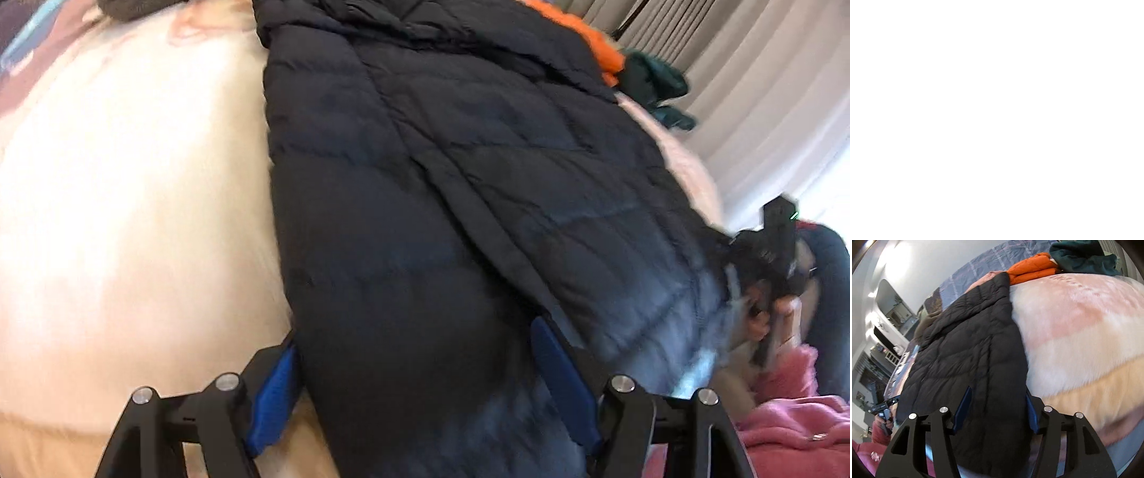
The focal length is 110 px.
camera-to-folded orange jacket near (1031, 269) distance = 28.7 cm
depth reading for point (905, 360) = 87.6 cm
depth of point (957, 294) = 109.4 cm
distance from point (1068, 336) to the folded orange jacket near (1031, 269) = 33.7 cm
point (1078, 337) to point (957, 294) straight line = 134.3 cm
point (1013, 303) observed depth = 23.4 cm
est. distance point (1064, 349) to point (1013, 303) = 17.2 cm
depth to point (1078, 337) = 10.6 cm
